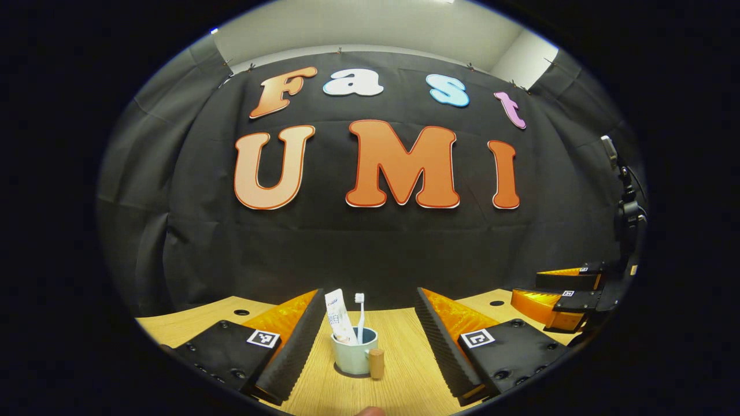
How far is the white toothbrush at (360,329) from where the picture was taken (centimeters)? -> Around 27.7 cm.
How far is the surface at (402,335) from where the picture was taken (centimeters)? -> Around 38.5 cm.
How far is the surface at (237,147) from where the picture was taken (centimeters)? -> Around 52.0 cm.
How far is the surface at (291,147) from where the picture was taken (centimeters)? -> Around 53.2 cm.
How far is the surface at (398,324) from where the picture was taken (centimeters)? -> Around 44.7 cm.
